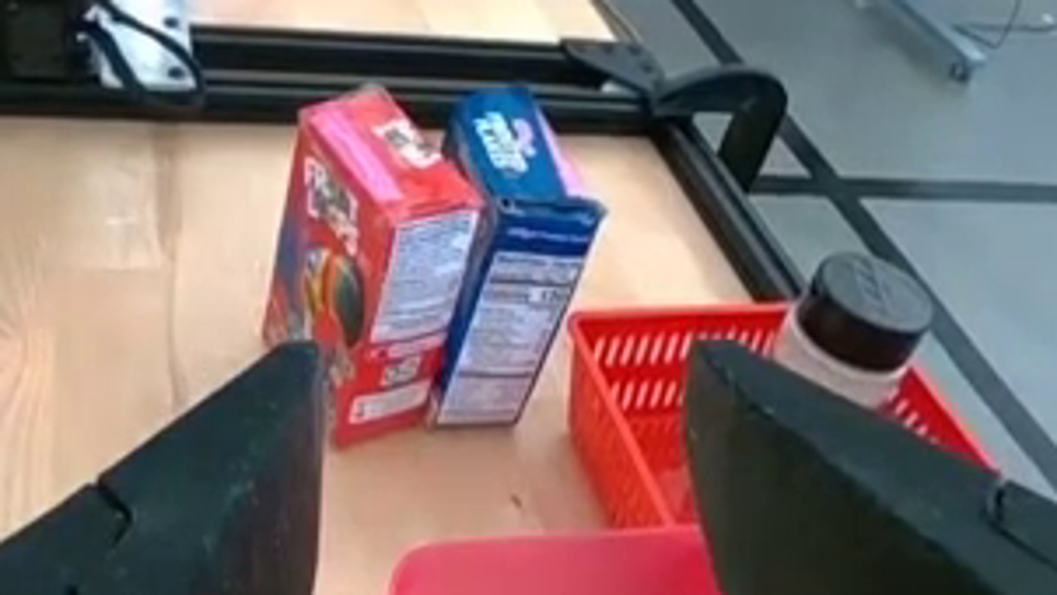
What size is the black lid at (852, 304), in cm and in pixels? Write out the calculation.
Actual size: about 4.2 cm
Edges: (809, 283), (918, 338)
Apparent size = sqrt((918 - 809)^2 + (338 - 283)^2) = 122 px
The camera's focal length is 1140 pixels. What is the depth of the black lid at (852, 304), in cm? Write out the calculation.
Distance from the camera = focal length * actual size / apparent size = 1140 * 4.2 / 122 = 39.2 cm
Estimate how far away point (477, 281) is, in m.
0.429
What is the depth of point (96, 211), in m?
0.552
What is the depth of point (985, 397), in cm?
186.8
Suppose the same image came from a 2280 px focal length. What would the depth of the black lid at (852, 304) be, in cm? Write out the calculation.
Distance from the camera = focal length * actual size / apparent size = 2280 * 4.2 / 122 = 78.5 cm
